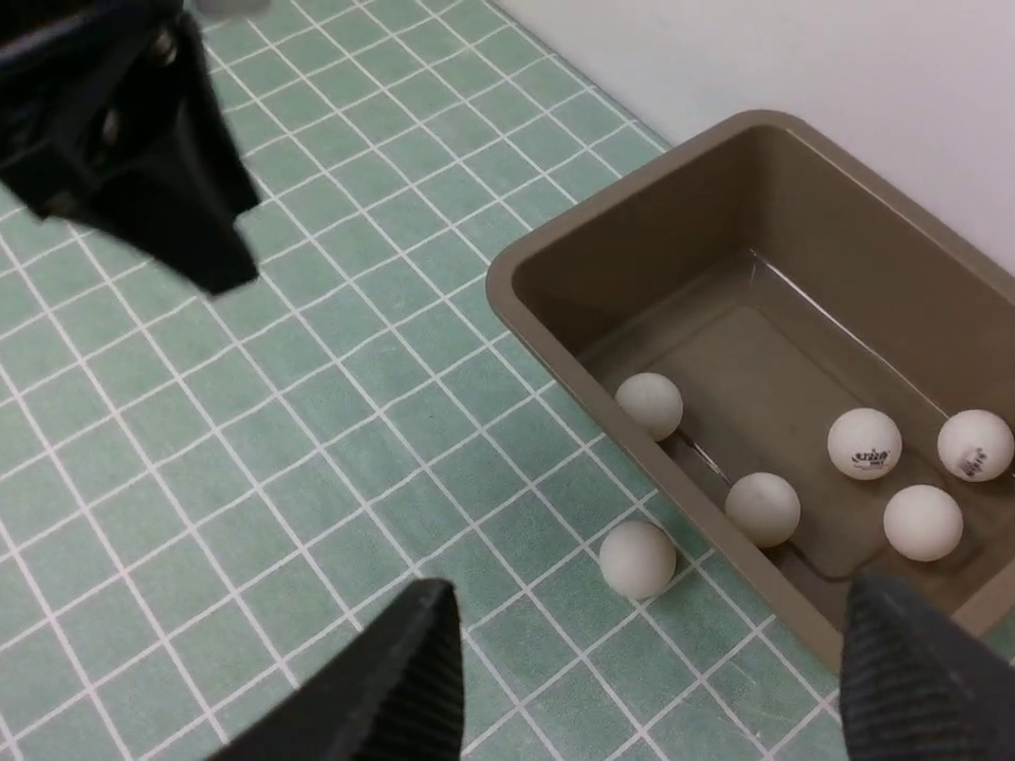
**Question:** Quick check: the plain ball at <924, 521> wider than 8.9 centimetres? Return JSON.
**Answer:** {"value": false}

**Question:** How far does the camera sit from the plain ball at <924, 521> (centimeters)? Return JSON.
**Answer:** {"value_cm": 49.8}

